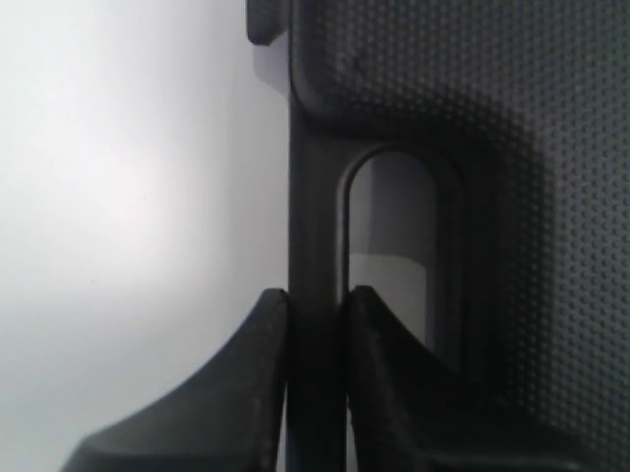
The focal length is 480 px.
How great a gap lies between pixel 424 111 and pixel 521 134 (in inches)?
0.72

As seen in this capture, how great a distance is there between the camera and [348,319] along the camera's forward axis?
4.17 inches

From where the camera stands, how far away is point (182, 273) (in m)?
0.147

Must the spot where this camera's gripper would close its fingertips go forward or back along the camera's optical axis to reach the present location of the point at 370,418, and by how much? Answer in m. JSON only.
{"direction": "back", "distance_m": 0.040}

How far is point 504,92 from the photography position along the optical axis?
0.092 metres

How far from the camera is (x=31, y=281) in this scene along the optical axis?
0.149 meters

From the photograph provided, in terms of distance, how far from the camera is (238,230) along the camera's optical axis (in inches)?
5.76

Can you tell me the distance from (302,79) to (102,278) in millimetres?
92

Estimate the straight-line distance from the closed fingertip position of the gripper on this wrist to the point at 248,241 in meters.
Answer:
0.041

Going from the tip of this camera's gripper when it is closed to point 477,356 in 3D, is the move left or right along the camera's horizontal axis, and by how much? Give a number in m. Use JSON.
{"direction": "right", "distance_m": 0.033}

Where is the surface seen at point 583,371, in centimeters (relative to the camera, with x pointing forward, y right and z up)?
(9.2, 5.1, -3.0)

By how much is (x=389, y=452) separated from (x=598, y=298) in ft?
0.178

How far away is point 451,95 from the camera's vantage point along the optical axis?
9.3cm

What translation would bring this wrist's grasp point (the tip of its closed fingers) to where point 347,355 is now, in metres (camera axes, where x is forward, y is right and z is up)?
(-0.013, 0.006, 0.001)

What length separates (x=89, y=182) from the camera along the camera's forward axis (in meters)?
0.148

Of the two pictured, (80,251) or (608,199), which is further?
(80,251)

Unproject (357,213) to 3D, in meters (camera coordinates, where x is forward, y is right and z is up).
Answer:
(0.144, 0.013, 0.000)

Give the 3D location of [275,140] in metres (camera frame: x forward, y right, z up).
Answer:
(0.145, -0.011, 0.022)

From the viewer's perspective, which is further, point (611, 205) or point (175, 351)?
point (175, 351)

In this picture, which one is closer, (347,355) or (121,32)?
(347,355)

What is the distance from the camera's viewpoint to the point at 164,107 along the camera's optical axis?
0.479 feet

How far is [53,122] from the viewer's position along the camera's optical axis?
5.80 inches

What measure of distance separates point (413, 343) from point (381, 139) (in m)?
0.043

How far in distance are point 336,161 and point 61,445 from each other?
125 mm
